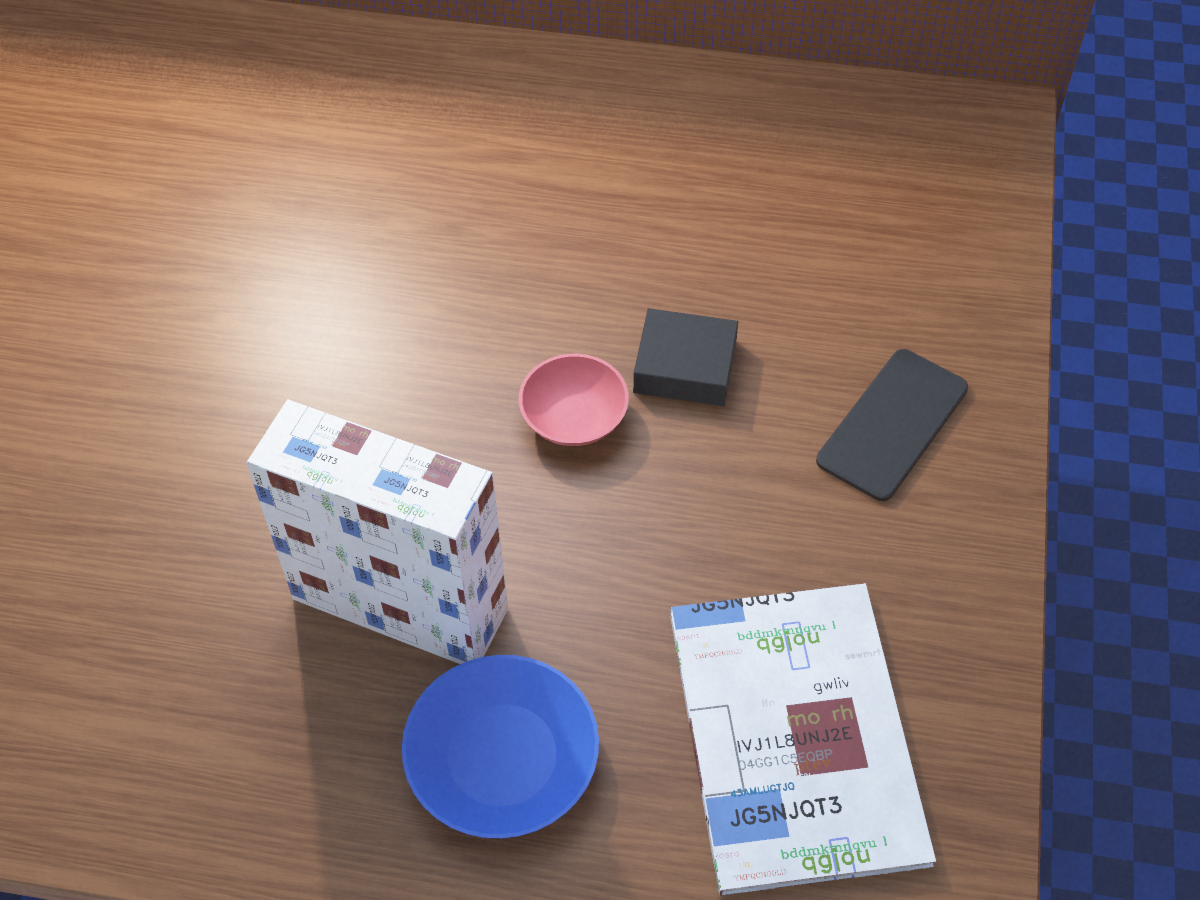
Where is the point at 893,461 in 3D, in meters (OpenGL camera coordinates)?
(0.246, -0.010, -1.369)

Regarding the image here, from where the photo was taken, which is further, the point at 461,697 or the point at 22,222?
the point at 22,222

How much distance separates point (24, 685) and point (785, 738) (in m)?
0.59

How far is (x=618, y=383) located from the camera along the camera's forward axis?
1.40m

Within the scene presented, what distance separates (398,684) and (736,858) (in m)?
0.29

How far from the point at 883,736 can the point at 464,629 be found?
324mm

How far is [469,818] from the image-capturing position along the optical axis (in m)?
1.19

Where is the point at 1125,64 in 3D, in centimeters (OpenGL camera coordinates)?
(84.2, 61.8, -262.1)

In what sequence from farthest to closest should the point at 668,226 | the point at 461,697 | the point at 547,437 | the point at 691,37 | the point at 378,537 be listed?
the point at 691,37 → the point at 668,226 → the point at 547,437 → the point at 461,697 → the point at 378,537

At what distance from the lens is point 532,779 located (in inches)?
48.00

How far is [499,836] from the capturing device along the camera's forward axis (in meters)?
1.17

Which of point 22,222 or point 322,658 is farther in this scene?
point 22,222

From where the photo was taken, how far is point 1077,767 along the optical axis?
77.05 inches

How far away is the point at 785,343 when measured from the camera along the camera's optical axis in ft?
4.75

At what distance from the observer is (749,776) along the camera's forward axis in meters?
1.21

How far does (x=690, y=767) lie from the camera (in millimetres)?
1228

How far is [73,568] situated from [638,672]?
1.532ft
